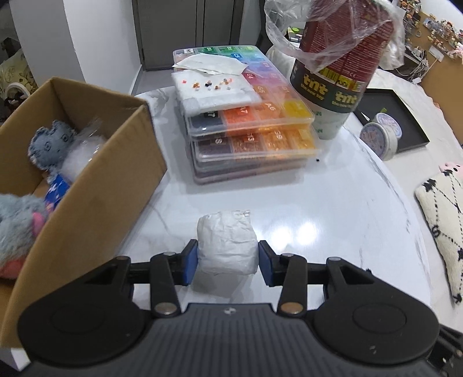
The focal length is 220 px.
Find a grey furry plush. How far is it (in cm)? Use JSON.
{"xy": [47, 152], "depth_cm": 17.1}
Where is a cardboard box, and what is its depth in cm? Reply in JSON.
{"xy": [82, 235], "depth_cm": 11.2}
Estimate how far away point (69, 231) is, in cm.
10.1
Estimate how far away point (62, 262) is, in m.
0.098
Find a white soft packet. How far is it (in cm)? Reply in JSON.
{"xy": [227, 238], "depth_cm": 13.7}
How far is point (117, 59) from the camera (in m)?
0.945
